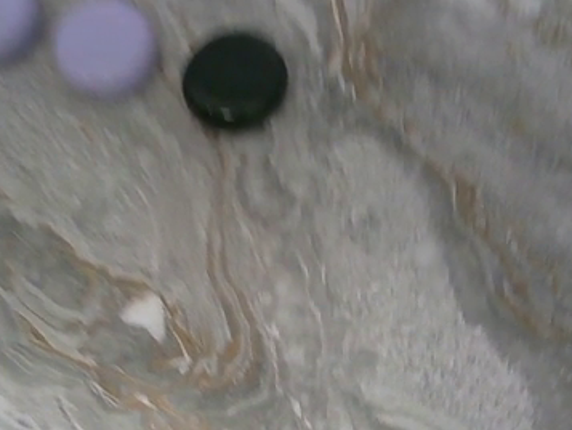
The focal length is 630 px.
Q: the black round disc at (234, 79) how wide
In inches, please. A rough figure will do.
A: 2 in.
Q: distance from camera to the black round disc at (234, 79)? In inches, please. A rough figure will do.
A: 11 in.
